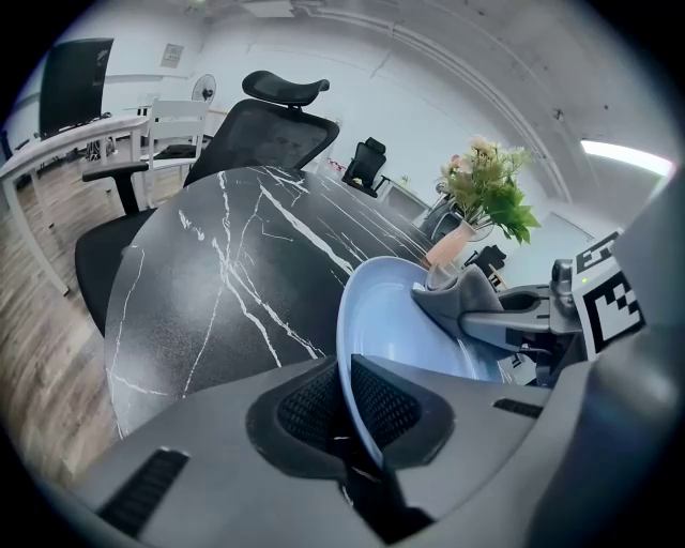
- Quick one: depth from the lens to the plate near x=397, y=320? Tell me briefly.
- 6.3 inches, roughly.
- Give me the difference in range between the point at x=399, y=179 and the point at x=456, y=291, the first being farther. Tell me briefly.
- Looks like 87.0 inches.
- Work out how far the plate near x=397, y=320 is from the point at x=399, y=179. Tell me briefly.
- It comes to 114.9 inches.
